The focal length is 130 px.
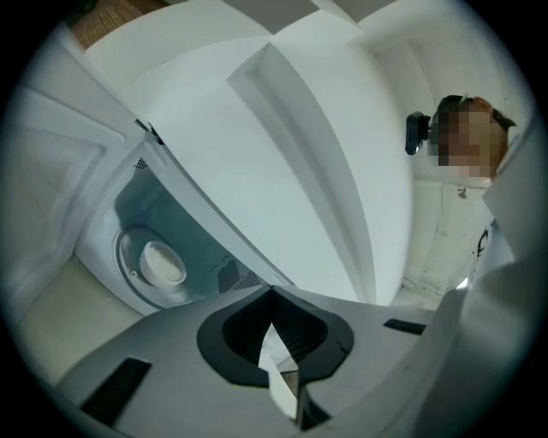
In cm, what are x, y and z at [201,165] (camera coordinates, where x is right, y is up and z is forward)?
(-23.2, 17.3, 37.1)

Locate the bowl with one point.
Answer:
(161, 263)

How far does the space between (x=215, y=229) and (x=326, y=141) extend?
516 millimetres

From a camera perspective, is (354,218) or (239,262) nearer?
(239,262)

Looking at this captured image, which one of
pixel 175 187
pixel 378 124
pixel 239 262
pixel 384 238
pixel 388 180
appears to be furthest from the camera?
pixel 384 238

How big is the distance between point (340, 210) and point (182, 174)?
29.47 inches

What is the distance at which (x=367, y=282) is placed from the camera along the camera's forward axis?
107.6cm

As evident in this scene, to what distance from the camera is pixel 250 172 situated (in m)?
0.446

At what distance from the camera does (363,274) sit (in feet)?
3.387

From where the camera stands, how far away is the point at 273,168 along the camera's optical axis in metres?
0.481

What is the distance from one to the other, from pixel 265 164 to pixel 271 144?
8.8cm

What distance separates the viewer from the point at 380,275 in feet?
3.188

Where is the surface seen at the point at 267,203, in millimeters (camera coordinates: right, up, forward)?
(-22, 60, 499)

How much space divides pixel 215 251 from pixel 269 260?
282 mm

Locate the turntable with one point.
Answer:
(138, 290)

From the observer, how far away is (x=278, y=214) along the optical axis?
531 mm

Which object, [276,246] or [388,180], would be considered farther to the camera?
[388,180]

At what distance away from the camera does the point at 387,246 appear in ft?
2.892

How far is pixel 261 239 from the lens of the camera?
20.37 inches
